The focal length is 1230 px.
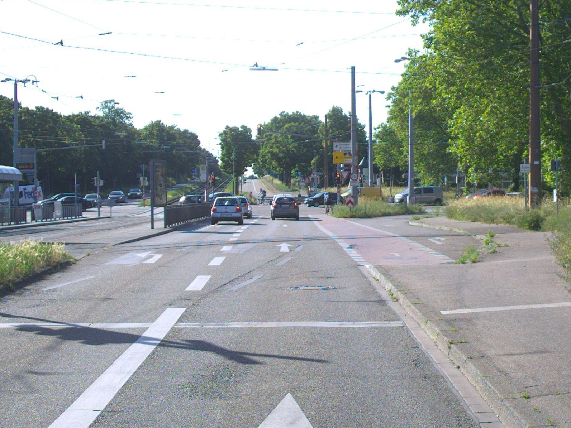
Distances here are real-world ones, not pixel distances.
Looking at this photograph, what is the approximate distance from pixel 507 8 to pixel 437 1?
321 centimetres

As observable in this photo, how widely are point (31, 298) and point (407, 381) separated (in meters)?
8.85

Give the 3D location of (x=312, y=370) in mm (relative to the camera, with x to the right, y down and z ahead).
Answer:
(226, 1321, 10447)

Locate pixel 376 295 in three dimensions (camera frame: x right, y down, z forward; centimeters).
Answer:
(131, 116, 1759)

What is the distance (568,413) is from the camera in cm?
768

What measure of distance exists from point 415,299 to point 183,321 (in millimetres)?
3236

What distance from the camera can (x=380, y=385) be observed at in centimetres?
968

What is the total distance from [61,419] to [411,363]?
3774mm

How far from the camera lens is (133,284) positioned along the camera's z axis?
19646mm

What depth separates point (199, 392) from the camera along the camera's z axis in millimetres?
9358

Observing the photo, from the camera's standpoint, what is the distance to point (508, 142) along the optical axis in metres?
59.8

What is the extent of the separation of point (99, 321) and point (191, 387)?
505 centimetres

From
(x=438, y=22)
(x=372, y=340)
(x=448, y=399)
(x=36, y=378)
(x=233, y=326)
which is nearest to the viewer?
(x=448, y=399)

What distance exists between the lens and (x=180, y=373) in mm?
10321

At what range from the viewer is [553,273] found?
18703 mm

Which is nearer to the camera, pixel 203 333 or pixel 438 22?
pixel 203 333

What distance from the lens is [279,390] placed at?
30.3 ft

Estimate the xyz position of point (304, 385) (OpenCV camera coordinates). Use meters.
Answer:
(0.15, 1.33, 9.58)

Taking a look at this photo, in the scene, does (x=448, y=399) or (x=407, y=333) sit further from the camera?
(x=407, y=333)

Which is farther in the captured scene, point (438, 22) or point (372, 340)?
point (438, 22)

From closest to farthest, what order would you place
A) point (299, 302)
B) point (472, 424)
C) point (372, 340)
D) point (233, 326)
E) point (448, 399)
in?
1. point (472, 424)
2. point (448, 399)
3. point (372, 340)
4. point (233, 326)
5. point (299, 302)

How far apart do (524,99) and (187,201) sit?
16.2 meters

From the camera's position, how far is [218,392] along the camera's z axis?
9.41m
